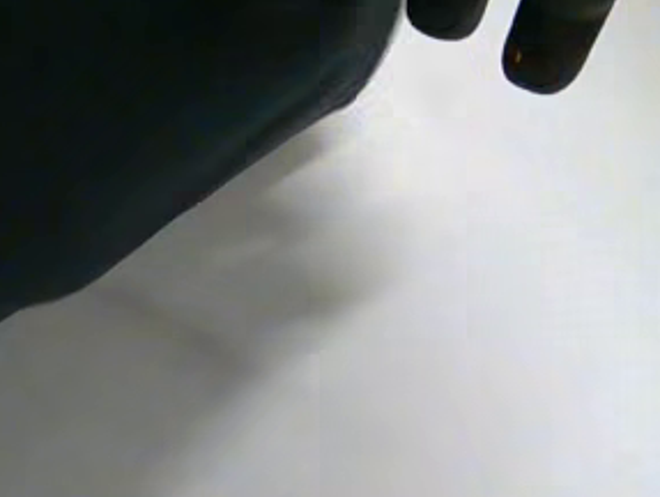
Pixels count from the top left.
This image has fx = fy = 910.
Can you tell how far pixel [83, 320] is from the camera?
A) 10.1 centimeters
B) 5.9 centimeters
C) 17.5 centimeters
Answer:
C
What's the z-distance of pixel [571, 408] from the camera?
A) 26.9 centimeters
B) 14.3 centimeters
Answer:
A
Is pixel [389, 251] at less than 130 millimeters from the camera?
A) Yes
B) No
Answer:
B
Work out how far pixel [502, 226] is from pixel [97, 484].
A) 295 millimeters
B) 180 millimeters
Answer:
B
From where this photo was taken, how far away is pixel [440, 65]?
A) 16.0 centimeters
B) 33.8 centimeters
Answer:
B
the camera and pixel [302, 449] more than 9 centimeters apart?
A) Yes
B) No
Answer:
A
